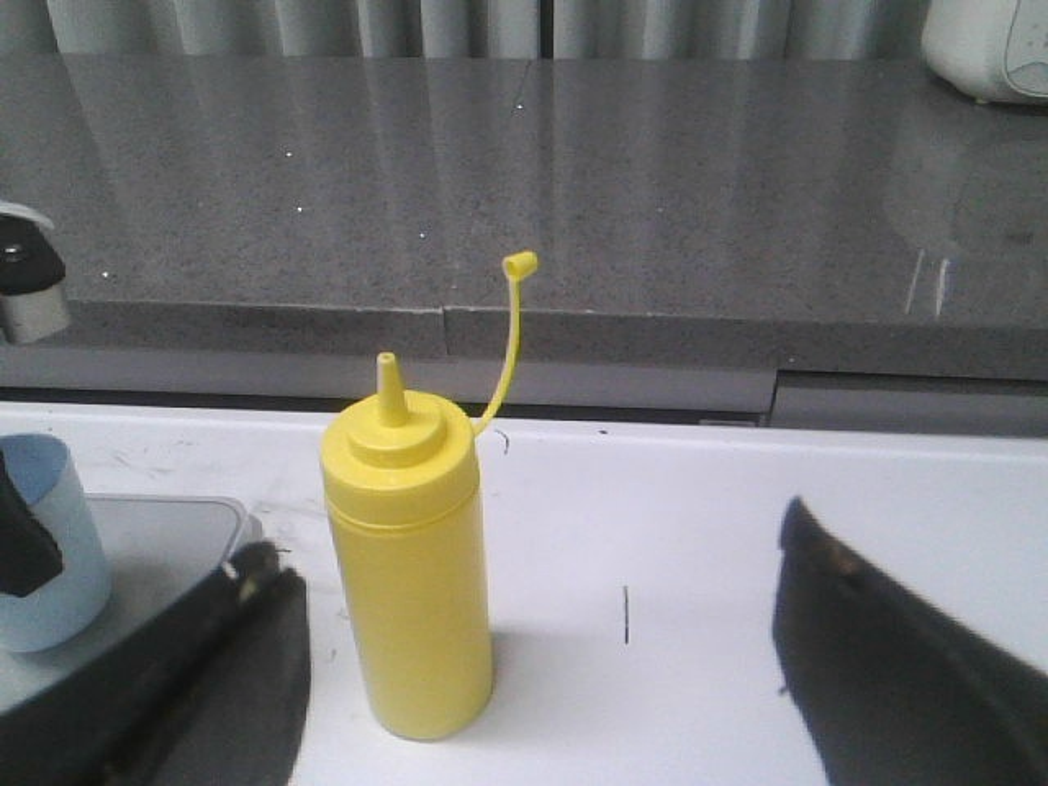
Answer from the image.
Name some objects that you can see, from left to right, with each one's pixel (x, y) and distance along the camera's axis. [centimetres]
- light blue cup: [41, 469], 37.4 cm
- gray tray: [156, 549], 43.4 cm
- yellow squeeze bottle: [400, 465], 29.6 cm
- white appliance: [988, 49], 78.9 cm

